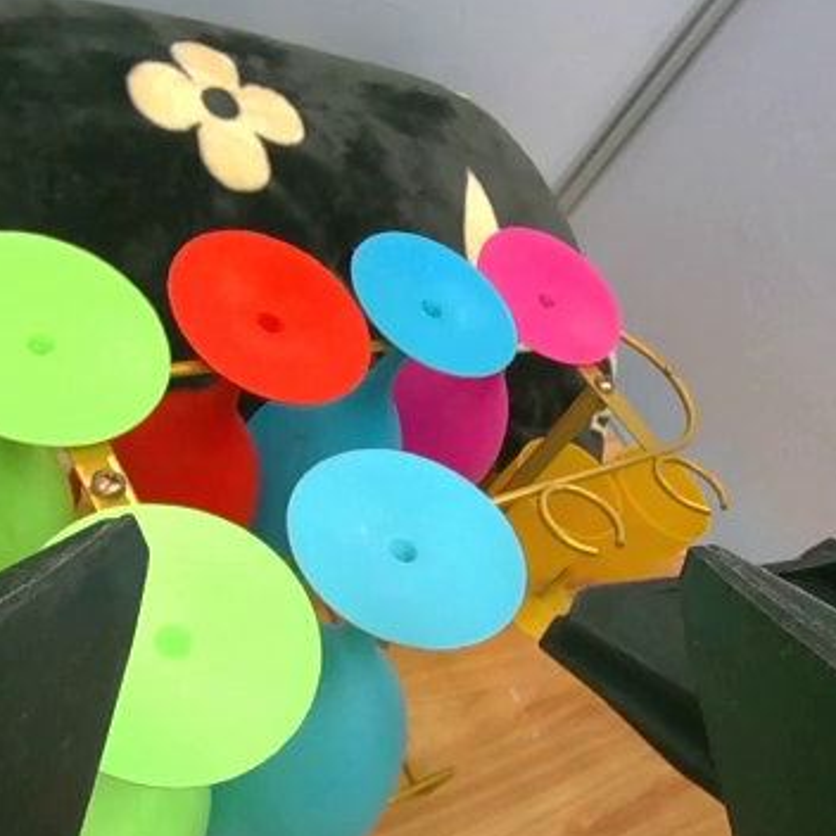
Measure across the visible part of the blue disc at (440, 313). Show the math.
Actual size ≈ 7.4 cm
Endpoints: (366, 239), (497, 370)
Size in the image = √((497 - 366)² + (370 - 239)²) = 185 px
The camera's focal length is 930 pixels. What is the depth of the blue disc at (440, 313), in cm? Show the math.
Depth = focal length · actual size / size in the image = 930 · 7.4 / 185 = 37.2 cm
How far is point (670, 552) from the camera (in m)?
0.676
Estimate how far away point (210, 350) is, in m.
0.295
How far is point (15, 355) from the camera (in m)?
0.256
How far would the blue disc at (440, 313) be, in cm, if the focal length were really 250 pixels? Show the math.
Depth = focal length · actual size / size in the image = 250 · 7.4 / 185 = 10.0 cm
